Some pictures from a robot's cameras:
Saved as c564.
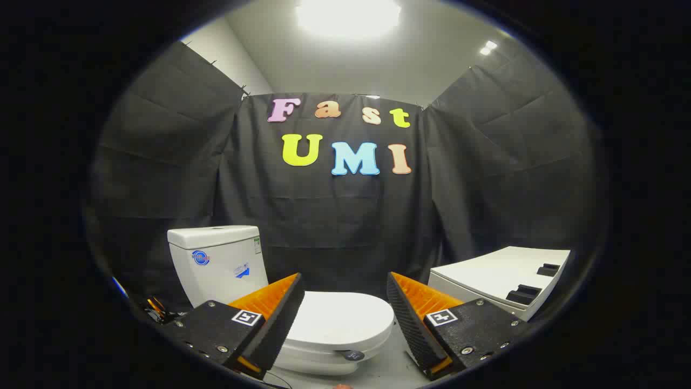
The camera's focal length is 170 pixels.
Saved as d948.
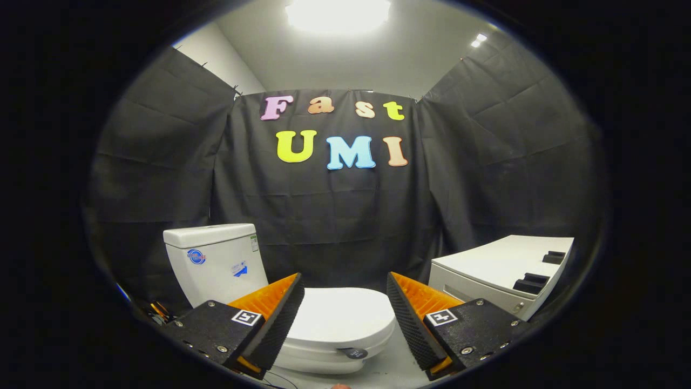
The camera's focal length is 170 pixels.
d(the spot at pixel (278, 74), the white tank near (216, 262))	2973 millimeters
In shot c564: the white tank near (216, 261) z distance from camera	342 millimeters
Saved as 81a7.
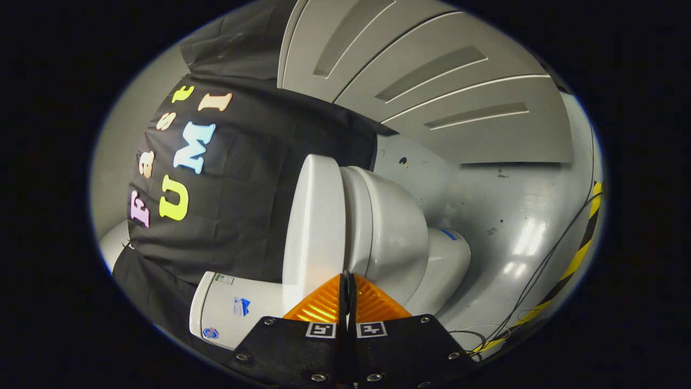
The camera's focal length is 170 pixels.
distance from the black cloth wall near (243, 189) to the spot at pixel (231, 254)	557 millimeters
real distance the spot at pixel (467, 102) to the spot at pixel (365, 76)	152 millimeters
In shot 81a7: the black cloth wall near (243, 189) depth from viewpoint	986 millimeters
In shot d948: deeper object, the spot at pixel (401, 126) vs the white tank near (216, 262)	the spot at pixel (401, 126)
